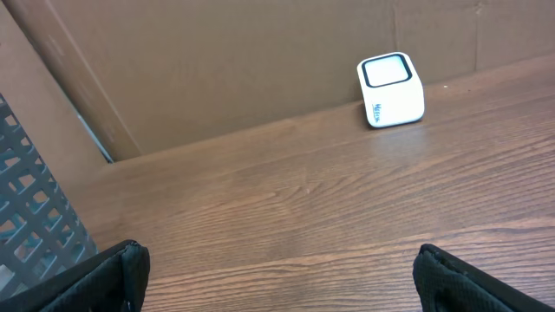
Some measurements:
Query: Checking: how far is the spot at pixel (311, 224) from my camera right now?
A. 123 millimeters
B. 74 millimeters
C. 203 millimeters
D. 334 millimeters
Result: D
Query: Work out which of the spot at pixel (109, 245) and the spot at pixel (339, 273) is closer to the camera.
A. the spot at pixel (109, 245)
B. the spot at pixel (339, 273)
Result: B
Query: camera to the spot at pixel (415, 113) distance pls
A. 89 millimeters
B. 262 millimeters
C. 152 millimeters
D. 450 millimeters
Result: D
